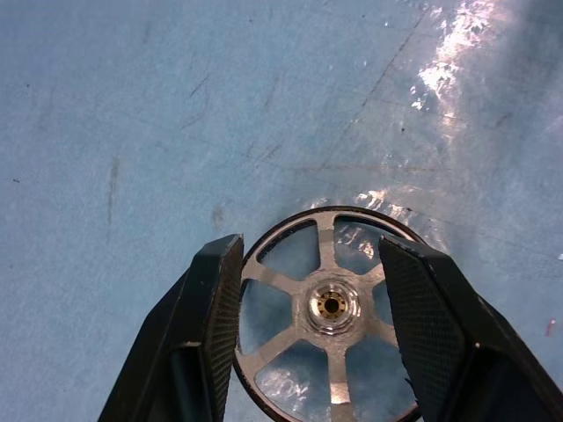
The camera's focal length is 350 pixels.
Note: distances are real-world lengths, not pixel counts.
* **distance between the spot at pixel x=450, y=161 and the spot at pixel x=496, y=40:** 6 cm
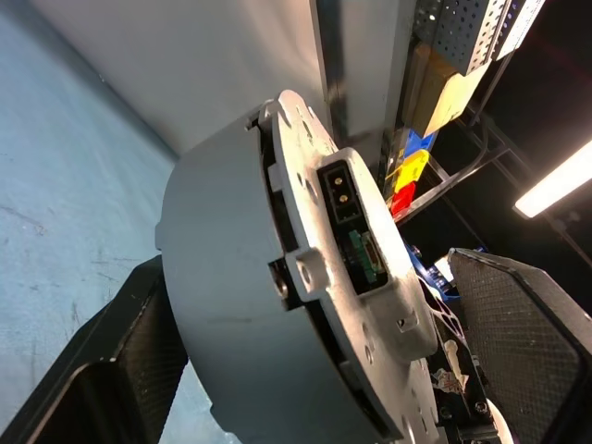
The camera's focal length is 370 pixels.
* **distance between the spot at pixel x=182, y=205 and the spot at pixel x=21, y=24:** 51 cm
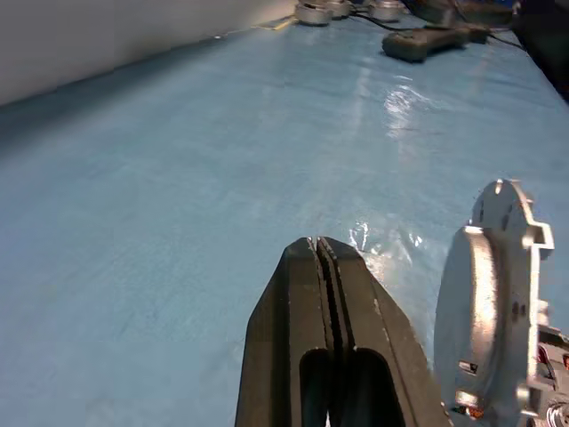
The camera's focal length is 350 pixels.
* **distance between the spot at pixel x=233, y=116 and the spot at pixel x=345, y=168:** 17 cm
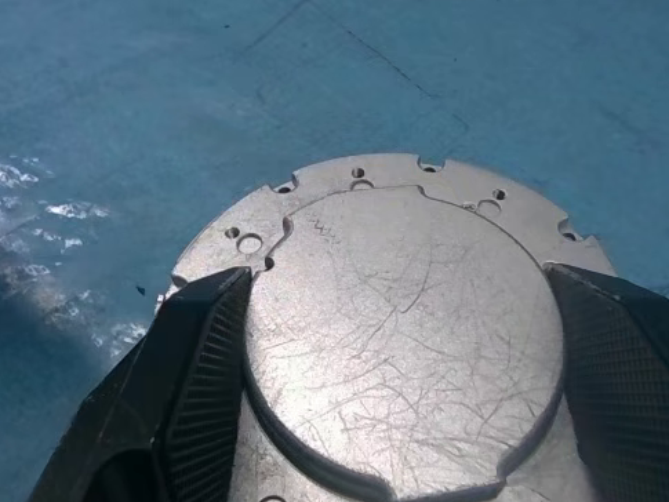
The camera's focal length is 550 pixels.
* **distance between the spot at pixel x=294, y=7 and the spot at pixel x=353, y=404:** 21 cm
